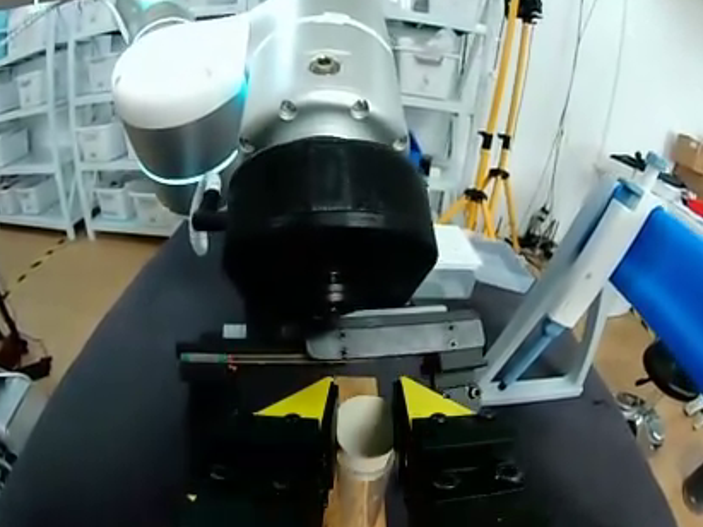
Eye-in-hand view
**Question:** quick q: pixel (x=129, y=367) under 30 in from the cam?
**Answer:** yes

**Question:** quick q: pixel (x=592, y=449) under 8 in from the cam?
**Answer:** no

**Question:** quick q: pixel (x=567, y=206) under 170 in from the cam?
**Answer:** yes

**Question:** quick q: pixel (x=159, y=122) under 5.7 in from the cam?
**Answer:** no

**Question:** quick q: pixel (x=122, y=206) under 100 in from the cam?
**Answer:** yes

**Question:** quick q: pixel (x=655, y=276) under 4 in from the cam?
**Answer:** no

